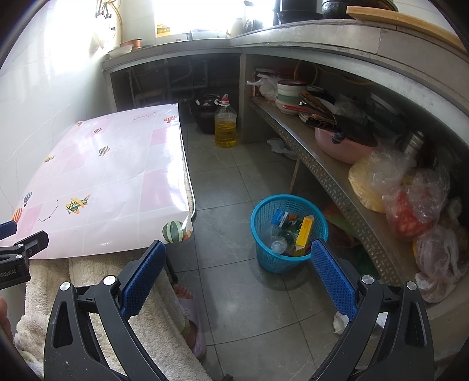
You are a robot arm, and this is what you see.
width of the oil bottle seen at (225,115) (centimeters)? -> 14.6 centimeters.
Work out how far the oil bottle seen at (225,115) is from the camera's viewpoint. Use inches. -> 43.9 inches.
